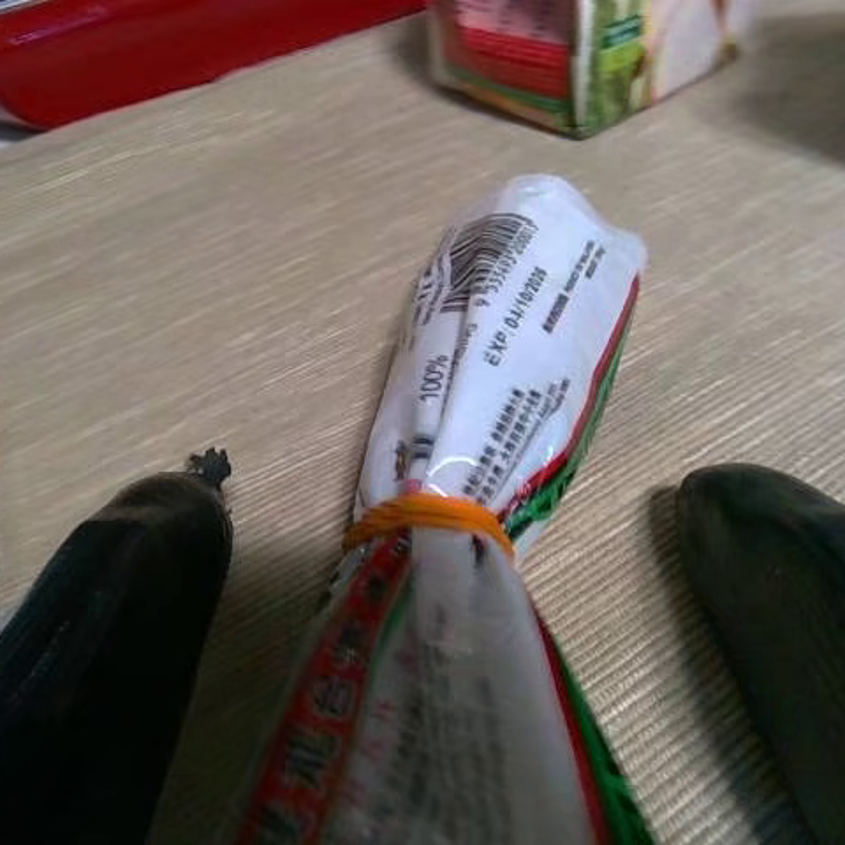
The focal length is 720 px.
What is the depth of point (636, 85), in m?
0.18
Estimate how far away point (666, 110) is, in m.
0.19
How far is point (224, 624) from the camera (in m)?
0.10
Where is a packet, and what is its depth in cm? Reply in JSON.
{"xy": [571, 66], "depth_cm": 17.6}
